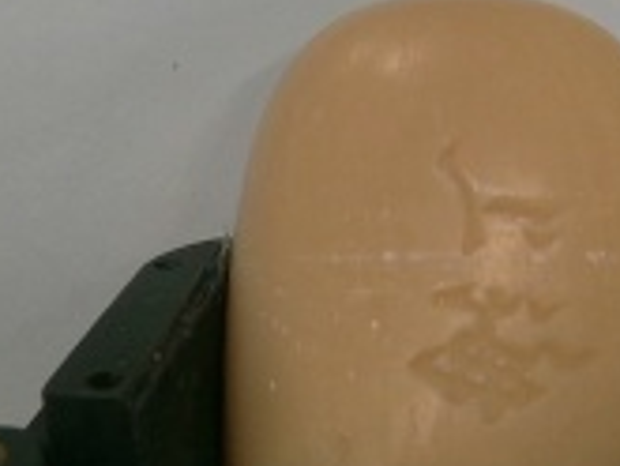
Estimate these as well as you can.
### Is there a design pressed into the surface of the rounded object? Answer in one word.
Yes

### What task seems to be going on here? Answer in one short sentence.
A gripper seems to be picking up or handling a bar of soap.

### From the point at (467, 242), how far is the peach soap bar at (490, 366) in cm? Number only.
1.2

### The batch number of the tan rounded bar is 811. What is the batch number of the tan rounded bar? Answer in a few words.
Batch number 811

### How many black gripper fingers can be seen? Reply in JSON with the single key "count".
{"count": 1}

